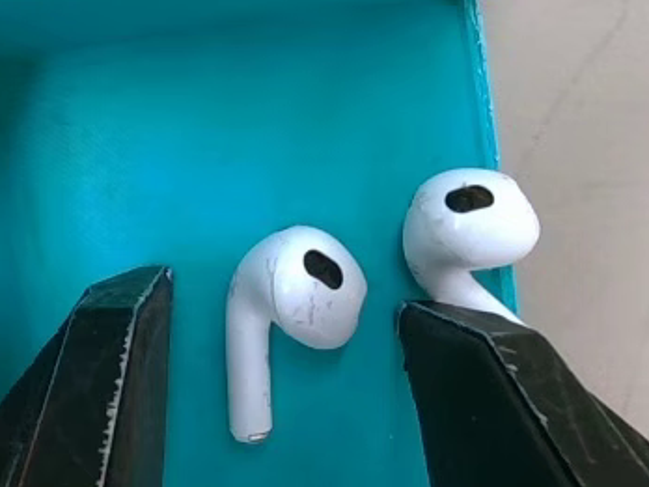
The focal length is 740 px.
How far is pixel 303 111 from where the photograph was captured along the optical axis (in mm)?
114

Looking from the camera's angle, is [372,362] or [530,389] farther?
[372,362]

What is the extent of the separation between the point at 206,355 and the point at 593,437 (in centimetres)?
6.1

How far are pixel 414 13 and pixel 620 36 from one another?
3.4 centimetres

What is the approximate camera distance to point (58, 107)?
110 millimetres

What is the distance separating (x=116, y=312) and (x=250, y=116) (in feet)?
0.15

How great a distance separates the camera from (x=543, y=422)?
70 mm

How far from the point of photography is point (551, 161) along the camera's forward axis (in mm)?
123

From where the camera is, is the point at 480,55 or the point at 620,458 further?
the point at 480,55

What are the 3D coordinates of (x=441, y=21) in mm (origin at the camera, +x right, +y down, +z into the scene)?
(18, -34, 118)

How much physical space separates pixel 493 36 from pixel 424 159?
22 millimetres

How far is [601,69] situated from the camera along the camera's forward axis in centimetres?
12.4

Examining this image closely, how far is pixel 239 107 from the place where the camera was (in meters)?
0.11

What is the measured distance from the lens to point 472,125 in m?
0.12

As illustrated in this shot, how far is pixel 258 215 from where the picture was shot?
113 mm

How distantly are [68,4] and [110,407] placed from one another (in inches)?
2.04

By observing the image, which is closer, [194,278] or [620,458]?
[620,458]

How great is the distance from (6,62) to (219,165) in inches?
1.45

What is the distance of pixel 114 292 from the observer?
8.6 centimetres

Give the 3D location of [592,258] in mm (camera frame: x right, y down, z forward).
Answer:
(43, 3, 126)

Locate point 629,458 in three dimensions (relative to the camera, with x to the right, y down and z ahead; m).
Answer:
(0.027, 0.019, 0.068)
